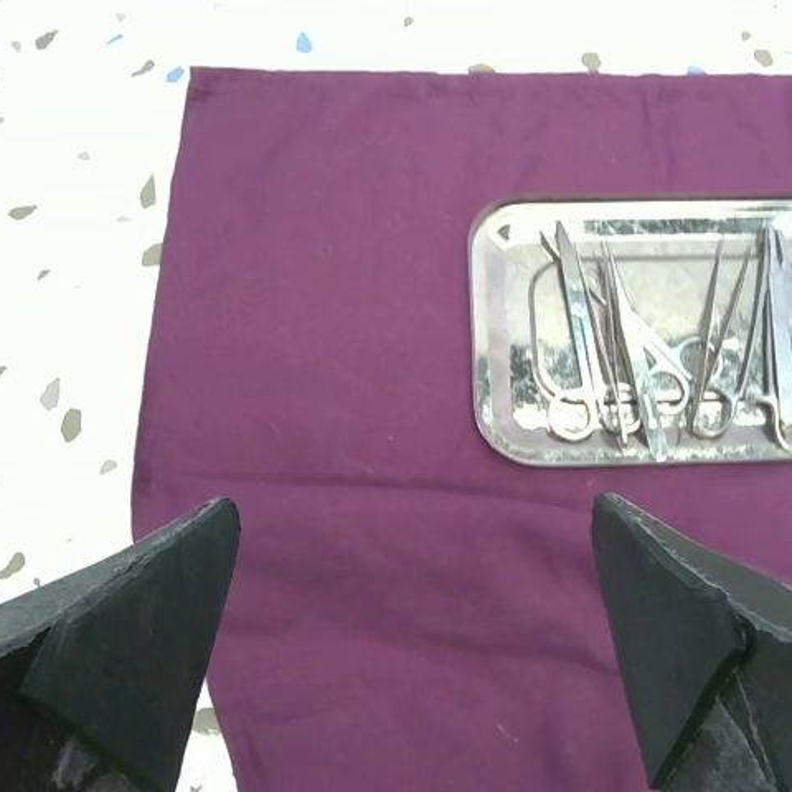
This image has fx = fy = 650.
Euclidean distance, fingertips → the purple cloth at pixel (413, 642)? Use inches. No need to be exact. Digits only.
8

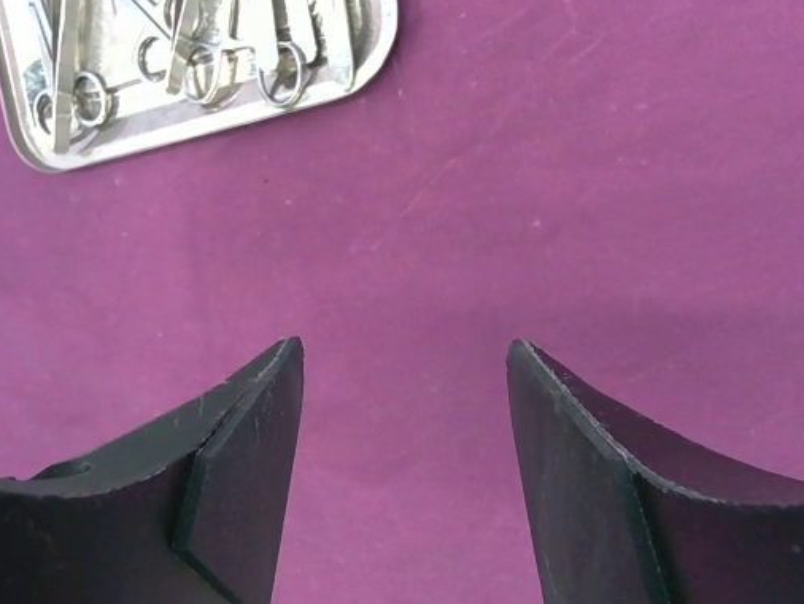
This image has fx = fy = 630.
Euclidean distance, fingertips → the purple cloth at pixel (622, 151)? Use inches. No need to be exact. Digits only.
5

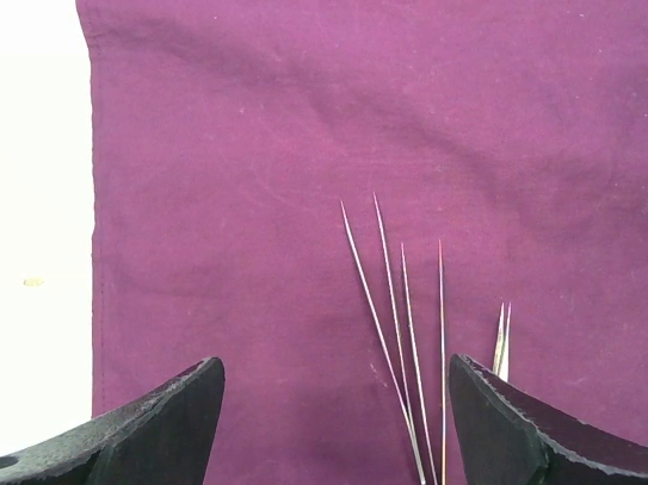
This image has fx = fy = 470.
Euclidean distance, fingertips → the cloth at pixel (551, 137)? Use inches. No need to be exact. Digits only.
6

